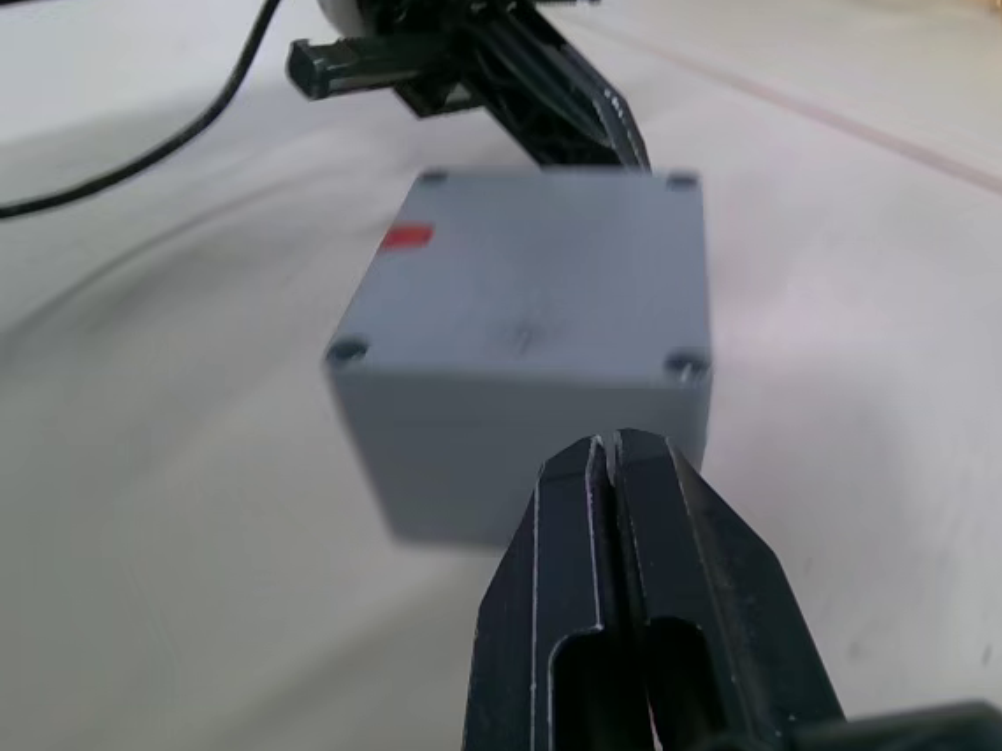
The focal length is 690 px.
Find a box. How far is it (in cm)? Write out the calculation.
Pixel: (524, 319)
Opposite edges: (326, 361), (710, 351)
Apparent size = √((710 - 326)² + (361 - 351)²) = 384 px
Real size ≈ 6.2 cm
Distance = focal length · real size / apparent size = 690 · 6.2 / 384 = 11.1 cm
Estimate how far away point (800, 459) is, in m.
0.172
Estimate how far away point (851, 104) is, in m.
0.333
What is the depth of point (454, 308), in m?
0.116
